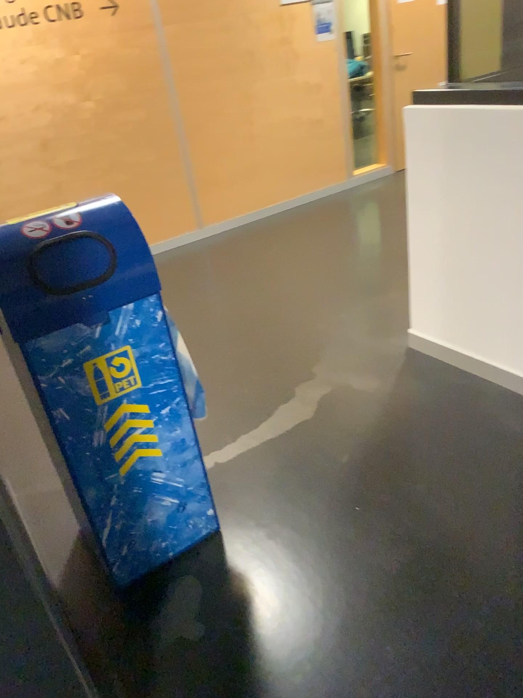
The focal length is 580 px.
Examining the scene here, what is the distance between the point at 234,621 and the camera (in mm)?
1575

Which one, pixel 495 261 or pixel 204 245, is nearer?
pixel 495 261

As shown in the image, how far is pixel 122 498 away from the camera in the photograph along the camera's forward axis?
1670mm

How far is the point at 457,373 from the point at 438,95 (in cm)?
111

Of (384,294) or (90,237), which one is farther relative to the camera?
(384,294)

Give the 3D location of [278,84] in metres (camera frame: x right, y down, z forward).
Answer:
(0.15, -2.19, 4.94)

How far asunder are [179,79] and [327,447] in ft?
10.9

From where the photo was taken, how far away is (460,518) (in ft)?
5.81

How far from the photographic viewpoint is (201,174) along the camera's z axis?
471 centimetres

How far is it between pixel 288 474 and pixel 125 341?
86cm

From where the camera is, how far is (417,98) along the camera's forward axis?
85.7 inches

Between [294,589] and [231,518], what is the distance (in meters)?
0.36

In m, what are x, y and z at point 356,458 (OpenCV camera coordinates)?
(0.35, 0.42, 2.09)

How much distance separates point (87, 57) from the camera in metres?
3.96

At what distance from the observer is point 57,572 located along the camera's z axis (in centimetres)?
182

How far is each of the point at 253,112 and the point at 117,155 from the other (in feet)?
4.17

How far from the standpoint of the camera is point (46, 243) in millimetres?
1357

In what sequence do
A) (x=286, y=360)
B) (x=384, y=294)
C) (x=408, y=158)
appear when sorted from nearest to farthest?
(x=408, y=158), (x=286, y=360), (x=384, y=294)

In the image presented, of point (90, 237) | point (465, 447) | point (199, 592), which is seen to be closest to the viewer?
point (90, 237)

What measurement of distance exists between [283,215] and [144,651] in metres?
3.98

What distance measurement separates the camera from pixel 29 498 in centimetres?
205

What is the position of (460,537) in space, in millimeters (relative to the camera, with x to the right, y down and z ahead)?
(590, 577, 1710)

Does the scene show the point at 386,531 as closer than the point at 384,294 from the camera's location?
Yes
